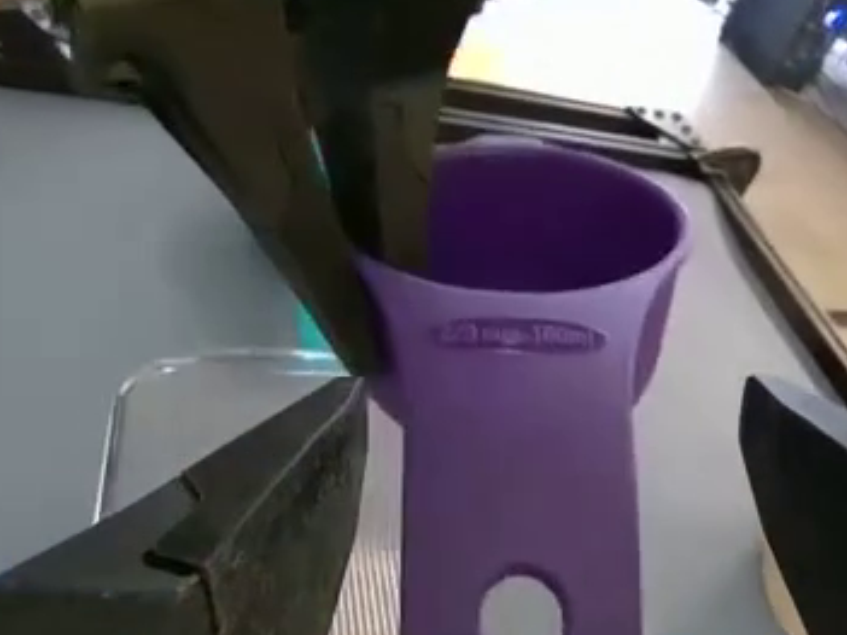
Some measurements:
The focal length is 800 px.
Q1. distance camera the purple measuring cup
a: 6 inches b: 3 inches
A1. a: 6 inches

